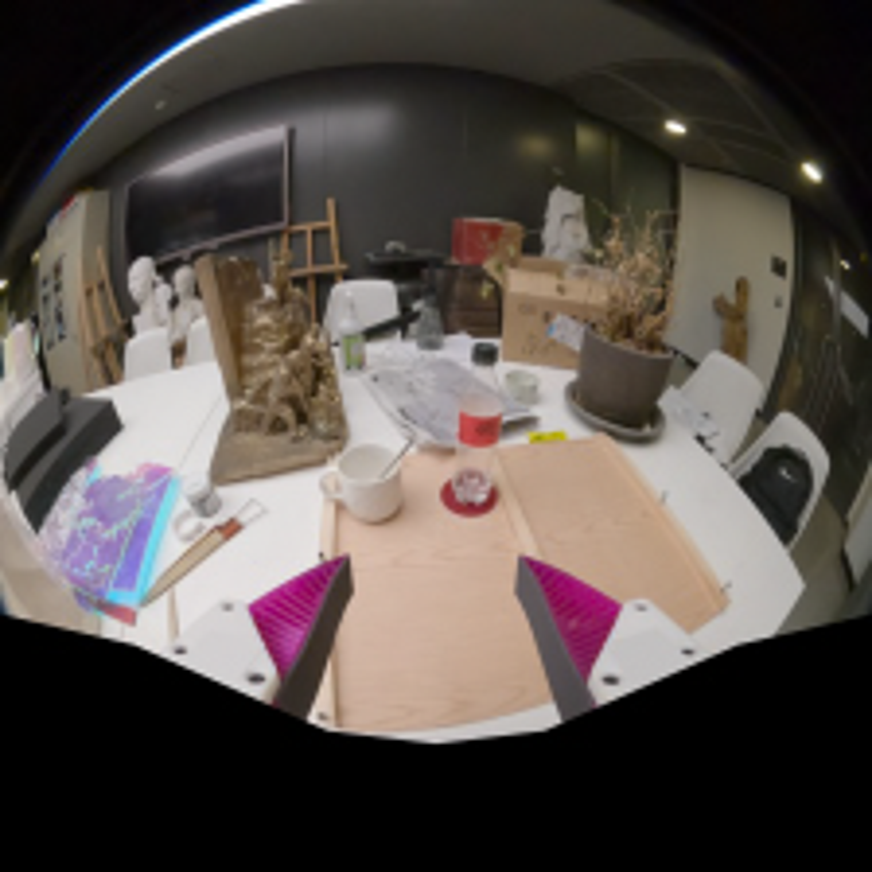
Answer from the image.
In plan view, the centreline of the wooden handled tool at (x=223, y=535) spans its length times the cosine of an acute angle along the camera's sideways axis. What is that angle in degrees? 52
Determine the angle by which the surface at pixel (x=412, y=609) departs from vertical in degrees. 89
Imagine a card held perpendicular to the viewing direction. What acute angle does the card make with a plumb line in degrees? 36
